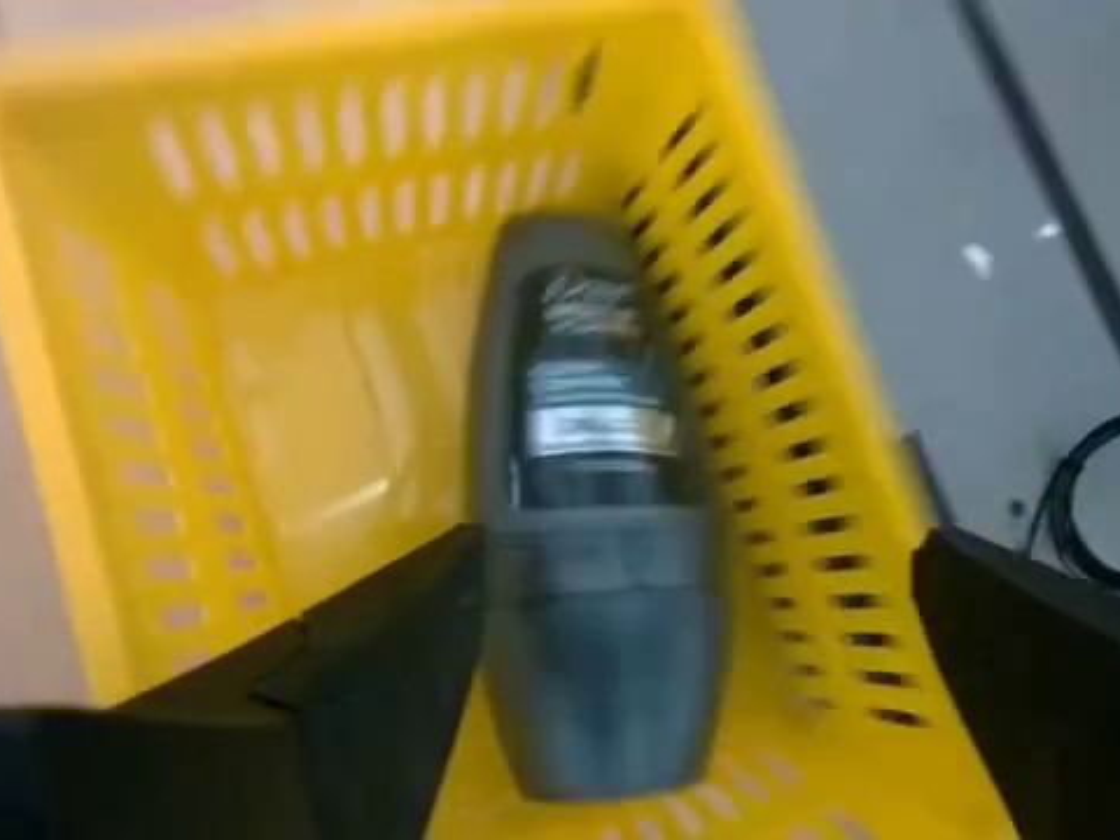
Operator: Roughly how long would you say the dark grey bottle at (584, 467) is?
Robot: Approximately 10.0 centimeters.
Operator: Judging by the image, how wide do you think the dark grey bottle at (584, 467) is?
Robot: Approximately 3.9 centimeters.
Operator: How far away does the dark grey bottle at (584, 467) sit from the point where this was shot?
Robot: Approximately 11.9 centimeters.
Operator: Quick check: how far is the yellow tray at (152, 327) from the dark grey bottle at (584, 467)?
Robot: Approximately 7.2 centimeters.
